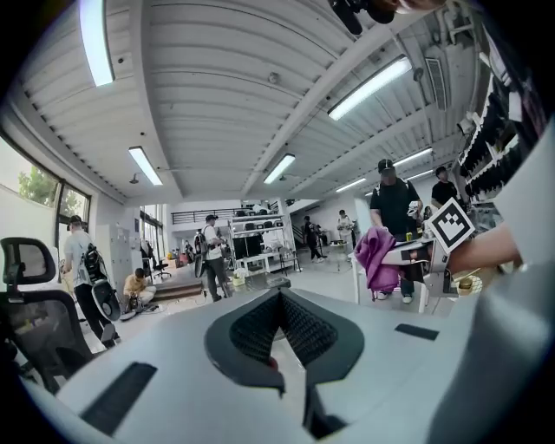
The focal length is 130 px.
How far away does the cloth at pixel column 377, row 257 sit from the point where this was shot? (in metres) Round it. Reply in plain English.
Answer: About 0.2 meters.
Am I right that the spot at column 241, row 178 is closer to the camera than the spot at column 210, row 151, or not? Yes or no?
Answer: no
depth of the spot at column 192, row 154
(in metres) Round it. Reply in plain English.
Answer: It's 2.2 meters away.
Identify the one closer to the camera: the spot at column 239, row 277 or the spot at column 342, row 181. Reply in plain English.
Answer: Should be the spot at column 239, row 277.
